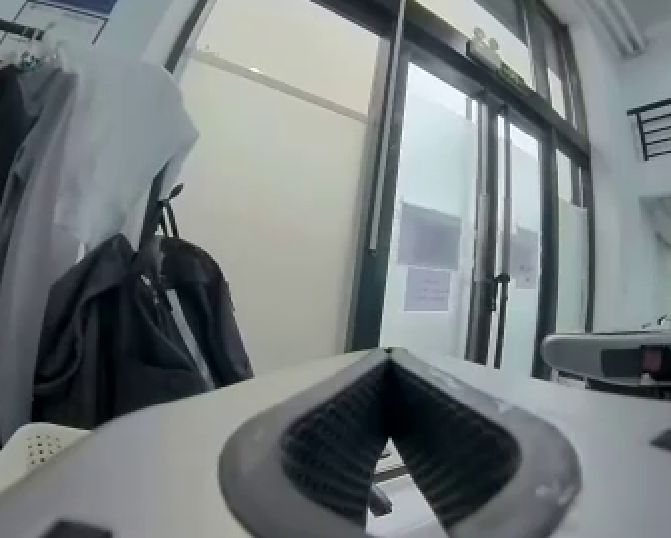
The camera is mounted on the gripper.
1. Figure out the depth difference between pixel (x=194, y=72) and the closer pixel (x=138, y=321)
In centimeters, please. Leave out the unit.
52.3
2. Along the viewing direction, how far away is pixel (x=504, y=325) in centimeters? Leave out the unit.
166.8
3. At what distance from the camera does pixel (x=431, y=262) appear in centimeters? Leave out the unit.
147.0
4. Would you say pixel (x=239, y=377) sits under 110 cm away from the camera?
yes
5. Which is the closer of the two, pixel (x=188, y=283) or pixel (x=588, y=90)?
pixel (x=188, y=283)
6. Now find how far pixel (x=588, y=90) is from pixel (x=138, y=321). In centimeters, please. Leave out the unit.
414.1
